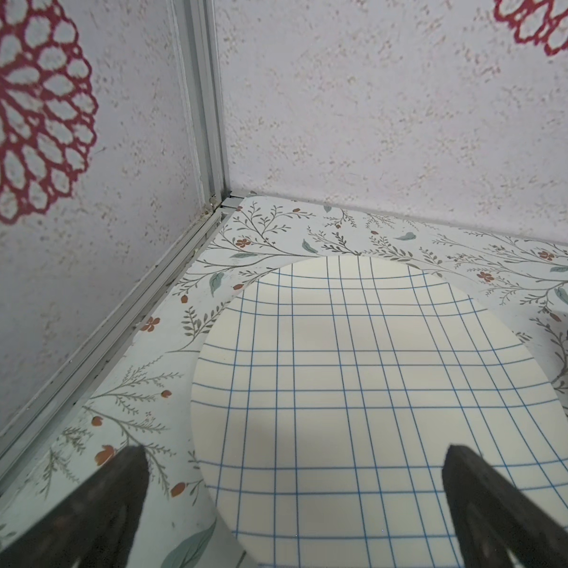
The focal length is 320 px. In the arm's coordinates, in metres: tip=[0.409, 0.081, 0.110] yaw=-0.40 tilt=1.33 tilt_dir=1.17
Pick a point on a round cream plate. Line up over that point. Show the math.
Round cream plate: at (359, 393)
Where the gripper would land: (290, 556)
Gap right in the picture ≈ 0.048 m
Gap up in the picture ≈ 0.086 m
Picture right, in the arm's axes = (cos(yaw), sin(yaw)) = (cos(-0.40), sin(-0.40)) = (0.921, -0.389)
Picture up, in the arm's axes = (-sin(yaw), cos(yaw)) = (0.389, 0.921)
Move = gap right × picture right + gap up × picture up = 0.048 × (0.921, -0.389) + 0.086 × (0.389, 0.921) = (0.078, 0.061) m
Target = tip + move = (0.409, 0.081) + (0.078, 0.061) = (0.487, 0.142) m
Length of the move = √(0.078² + 0.061²) = 0.099 m
Lined up to begin with (within 0.02 m)? 0.099 ≥ 0.02, so no
